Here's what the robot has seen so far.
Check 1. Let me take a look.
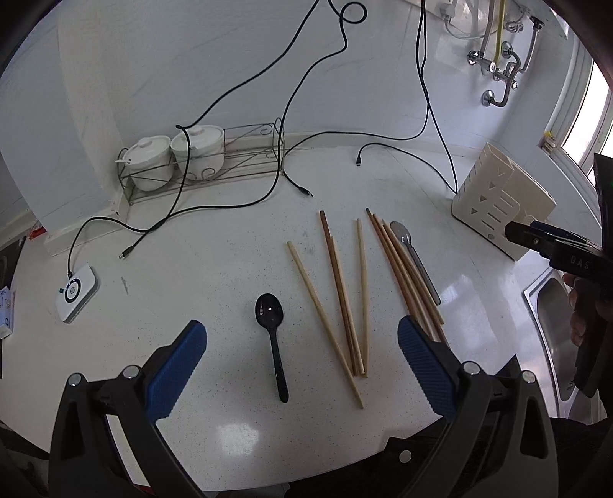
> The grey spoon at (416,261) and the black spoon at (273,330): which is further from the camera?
grey spoon
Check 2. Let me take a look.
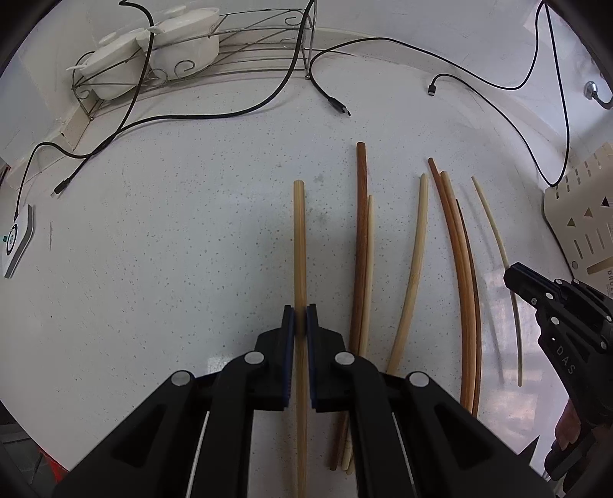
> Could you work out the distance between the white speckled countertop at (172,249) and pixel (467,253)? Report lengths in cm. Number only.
22.4
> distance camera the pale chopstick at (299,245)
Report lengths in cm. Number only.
14.9
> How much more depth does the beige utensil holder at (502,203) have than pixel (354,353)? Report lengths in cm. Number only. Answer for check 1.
6.7
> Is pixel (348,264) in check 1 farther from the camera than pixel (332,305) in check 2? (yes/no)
Yes.
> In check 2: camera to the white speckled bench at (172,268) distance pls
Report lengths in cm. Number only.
14.1
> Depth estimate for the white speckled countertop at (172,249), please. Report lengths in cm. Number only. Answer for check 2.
14.4
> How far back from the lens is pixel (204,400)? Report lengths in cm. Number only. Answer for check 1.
20.5
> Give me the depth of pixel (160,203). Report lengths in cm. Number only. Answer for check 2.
15.3
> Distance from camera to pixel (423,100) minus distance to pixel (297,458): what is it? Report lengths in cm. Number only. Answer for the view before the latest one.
25.7
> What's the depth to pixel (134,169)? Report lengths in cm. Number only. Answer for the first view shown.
29.9
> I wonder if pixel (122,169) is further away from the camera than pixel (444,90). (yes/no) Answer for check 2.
No.
